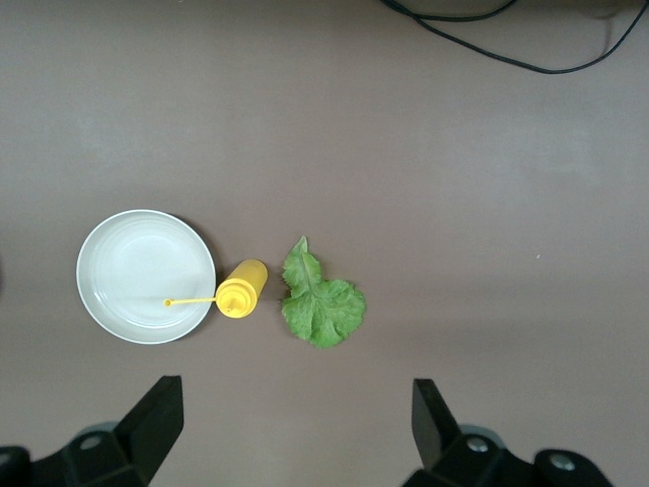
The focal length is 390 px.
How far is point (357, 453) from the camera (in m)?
0.64
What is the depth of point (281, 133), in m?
0.57
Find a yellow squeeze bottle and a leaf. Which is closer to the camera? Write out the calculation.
Yellow squeeze bottle: pixel (237, 293), depth ≈ 44.4 cm
Leaf: pixel (322, 309), depth ≈ 59.0 cm
Comparison: 44.4 < 59.0
Closer: yellow squeeze bottle
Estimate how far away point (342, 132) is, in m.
0.57
